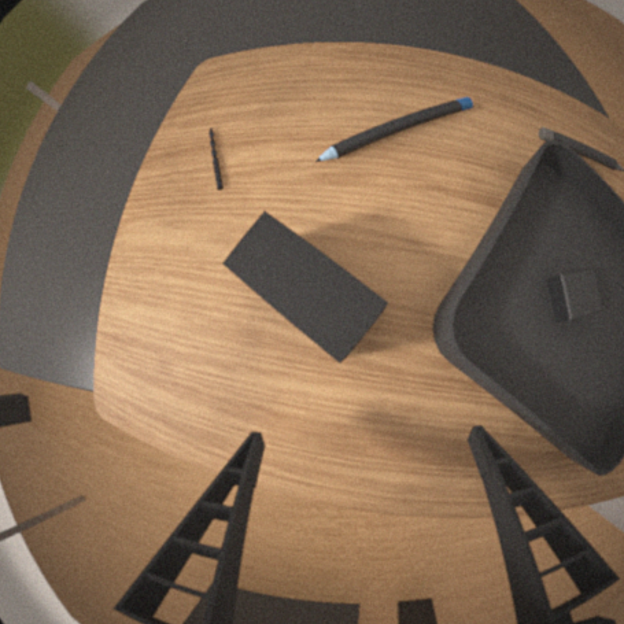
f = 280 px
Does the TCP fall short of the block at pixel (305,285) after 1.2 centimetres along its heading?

yes

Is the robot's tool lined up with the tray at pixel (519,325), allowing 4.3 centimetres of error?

no

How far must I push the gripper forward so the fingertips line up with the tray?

4.2 centimetres

